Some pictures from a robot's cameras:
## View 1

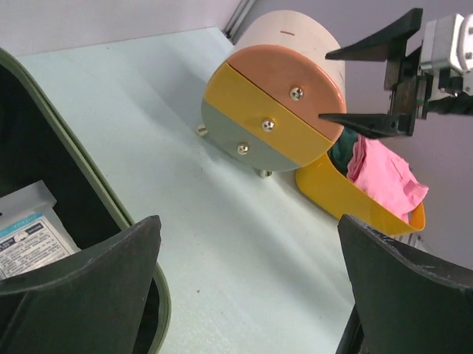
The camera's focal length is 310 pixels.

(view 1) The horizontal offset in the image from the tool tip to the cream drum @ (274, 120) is 3.8 cm to the right.
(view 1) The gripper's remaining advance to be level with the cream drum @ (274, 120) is 30.8 cm.
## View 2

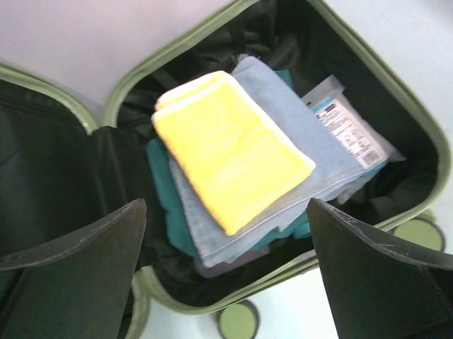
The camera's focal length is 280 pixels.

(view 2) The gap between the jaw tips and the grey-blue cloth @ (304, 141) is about 23.2 cm.
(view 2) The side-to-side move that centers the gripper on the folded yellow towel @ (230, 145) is 0.1 cm to the right.
